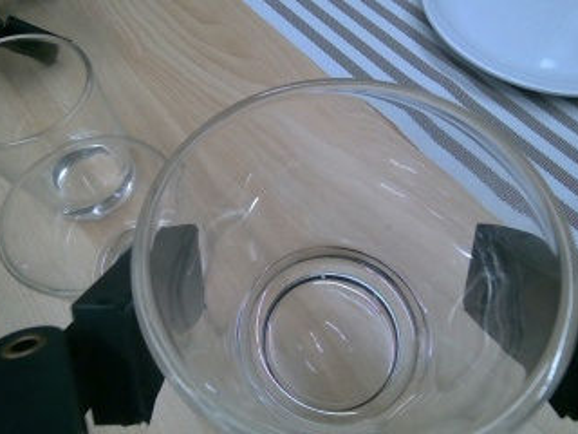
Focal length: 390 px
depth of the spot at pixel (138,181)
26.3 centimetres
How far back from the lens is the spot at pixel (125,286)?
7.2 centimetres
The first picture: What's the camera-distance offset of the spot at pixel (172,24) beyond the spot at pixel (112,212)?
8.2 centimetres
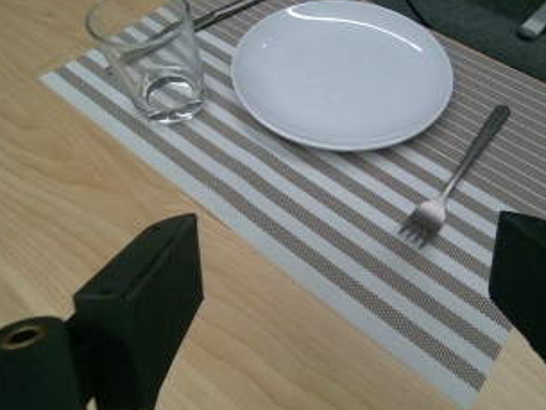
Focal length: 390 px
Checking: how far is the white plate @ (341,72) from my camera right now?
36.4 centimetres
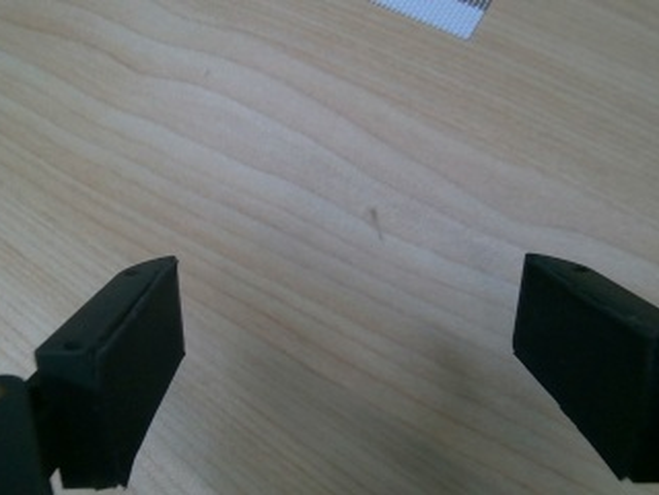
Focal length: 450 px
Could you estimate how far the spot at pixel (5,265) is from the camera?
12.7 centimetres
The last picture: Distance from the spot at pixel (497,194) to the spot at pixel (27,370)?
14.2 centimetres
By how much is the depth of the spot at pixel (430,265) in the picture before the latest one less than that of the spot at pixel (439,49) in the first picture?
5.4 centimetres
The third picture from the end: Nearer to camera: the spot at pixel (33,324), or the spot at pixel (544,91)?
The spot at pixel (33,324)
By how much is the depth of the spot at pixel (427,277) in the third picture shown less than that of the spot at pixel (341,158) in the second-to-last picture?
19.1 centimetres
